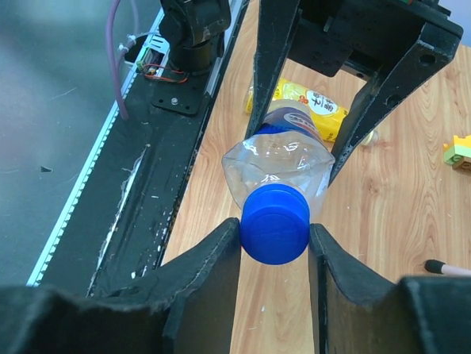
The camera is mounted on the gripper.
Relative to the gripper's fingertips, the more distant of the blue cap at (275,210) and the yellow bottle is the yellow bottle.
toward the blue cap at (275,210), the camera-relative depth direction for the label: closer
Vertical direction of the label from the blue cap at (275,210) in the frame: up
